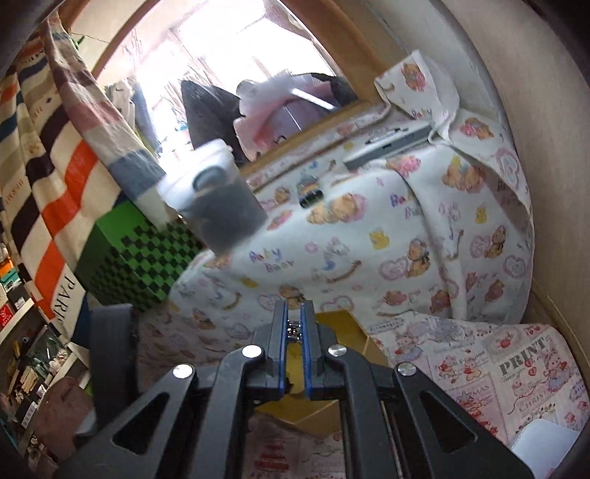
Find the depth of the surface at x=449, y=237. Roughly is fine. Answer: approximately 147 millimeters
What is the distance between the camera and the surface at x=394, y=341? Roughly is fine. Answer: approximately 193 millimeters
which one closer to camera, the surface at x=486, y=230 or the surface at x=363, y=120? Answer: the surface at x=486, y=230
